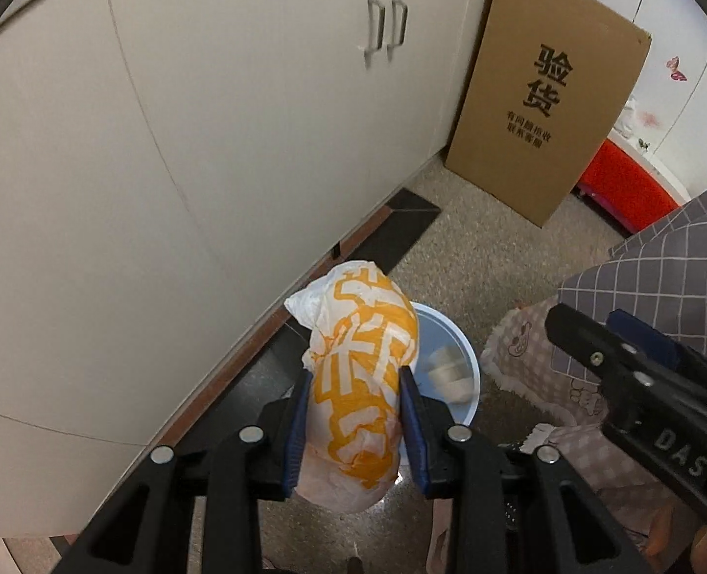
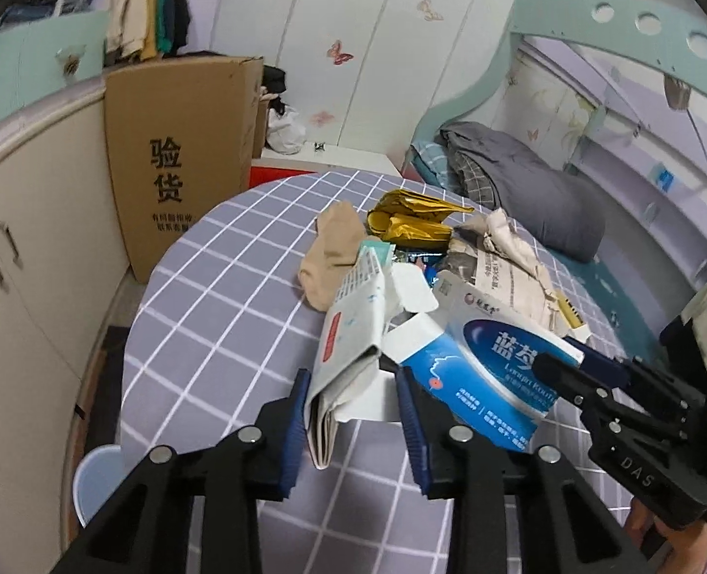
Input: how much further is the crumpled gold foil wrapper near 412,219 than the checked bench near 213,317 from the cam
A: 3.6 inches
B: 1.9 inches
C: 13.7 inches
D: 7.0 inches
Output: A
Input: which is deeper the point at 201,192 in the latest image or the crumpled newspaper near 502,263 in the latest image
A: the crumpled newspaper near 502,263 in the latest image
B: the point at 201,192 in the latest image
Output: B
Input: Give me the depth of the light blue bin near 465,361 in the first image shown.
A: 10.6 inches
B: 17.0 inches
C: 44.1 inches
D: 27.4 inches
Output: B
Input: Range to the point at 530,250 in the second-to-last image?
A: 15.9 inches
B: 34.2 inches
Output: B
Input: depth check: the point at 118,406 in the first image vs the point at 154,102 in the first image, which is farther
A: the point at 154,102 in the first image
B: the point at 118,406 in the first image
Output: B
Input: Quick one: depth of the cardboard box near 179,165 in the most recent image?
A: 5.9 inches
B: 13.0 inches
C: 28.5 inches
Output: C
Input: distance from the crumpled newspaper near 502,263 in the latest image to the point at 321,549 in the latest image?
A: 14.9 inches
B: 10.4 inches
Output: B
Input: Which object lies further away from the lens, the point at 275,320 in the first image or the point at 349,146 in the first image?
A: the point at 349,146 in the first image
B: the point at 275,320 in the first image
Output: B
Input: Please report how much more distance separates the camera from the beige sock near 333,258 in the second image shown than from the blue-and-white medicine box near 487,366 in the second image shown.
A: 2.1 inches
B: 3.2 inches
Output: B
